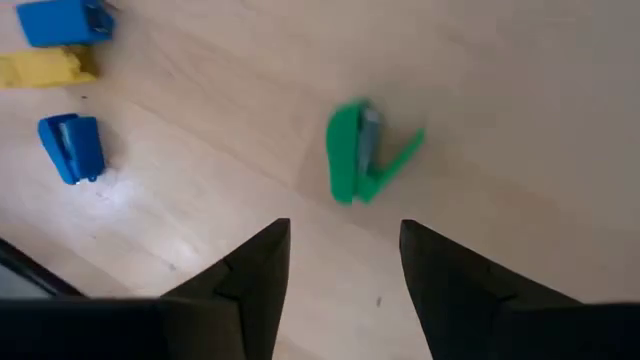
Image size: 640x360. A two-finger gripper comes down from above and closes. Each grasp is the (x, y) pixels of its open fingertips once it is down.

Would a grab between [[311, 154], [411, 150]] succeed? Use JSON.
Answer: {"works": true}

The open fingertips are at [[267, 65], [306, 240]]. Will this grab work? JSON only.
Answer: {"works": false, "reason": "misses"}

